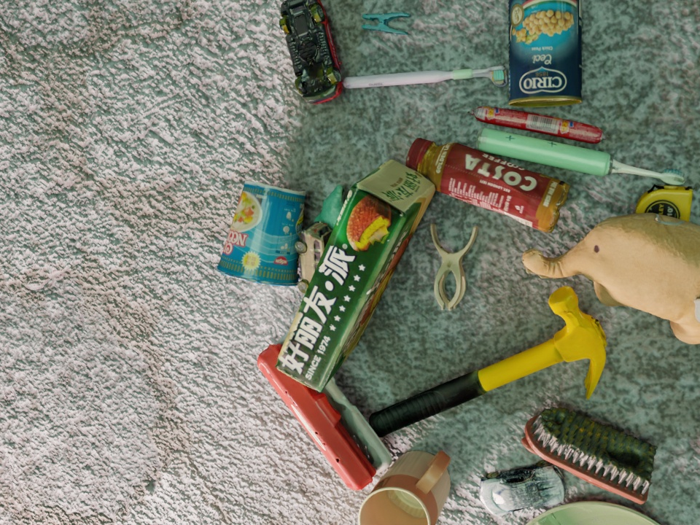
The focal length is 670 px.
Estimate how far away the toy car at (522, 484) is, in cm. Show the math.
Edge pixels: (479, 499), (563, 480)
True span parallel to the image plane ≈ 10.0 cm
Span in the image = √((563 - 479)² + (499 - 480)²) = 86 px
Depth = focal length · true span / span in the image = 670 · 10.0 / 86 = 77.9 cm
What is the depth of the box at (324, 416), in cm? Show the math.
Edge pixels: (270, 344), (372, 479)
True span parallel to the image plane ≈ 20.4 cm
Span in the image = √((372 - 270)² + (479 - 344)²) = 169 px
Depth = focal length · true span / span in the image = 670 · 20.4 / 169 = 80.9 cm
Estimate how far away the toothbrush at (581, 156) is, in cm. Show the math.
Edge pixels: (477, 138), (684, 181)
True span parallel to the image plane ≈ 22.5 cm
Span in the image = √((684 - 477)² + (181 - 138)²) = 211 px
Depth = focal length · true span / span in the image = 670 · 22.5 / 211 = 71.4 cm
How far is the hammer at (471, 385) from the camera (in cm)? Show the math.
Edge pixels: (376, 433), (578, 299)
True span parallel to the image plane ≈ 27.4 cm
Span in the image = √((578 - 376)² + (433 - 299)²) = 242 px
Depth = focal length · true span / span in the image = 670 · 27.4 / 242 = 75.9 cm
